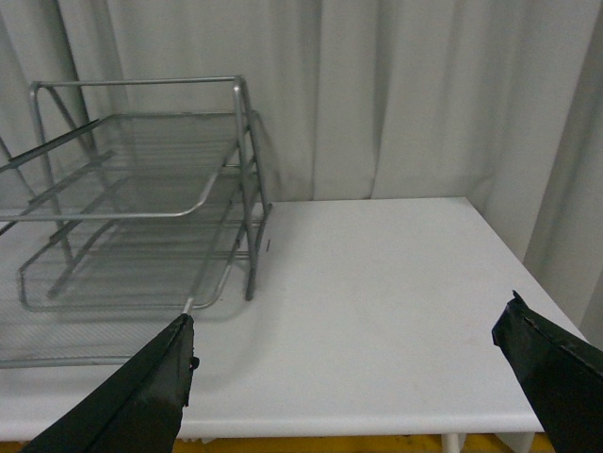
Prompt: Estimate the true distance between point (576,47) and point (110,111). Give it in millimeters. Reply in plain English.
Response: I get 742 millimeters.

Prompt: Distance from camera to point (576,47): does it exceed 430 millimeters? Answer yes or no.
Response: yes

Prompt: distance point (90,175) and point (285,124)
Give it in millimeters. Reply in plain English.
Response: I'd say 316 millimeters.

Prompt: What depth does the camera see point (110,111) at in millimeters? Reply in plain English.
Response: Around 637 millimeters.

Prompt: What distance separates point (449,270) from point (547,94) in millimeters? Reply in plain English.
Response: Roughly 335 millimeters in a straight line.

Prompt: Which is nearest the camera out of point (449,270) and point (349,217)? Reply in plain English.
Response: Point (449,270) is closest.

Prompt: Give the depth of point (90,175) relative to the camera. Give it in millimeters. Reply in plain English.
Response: About 534 millimeters.

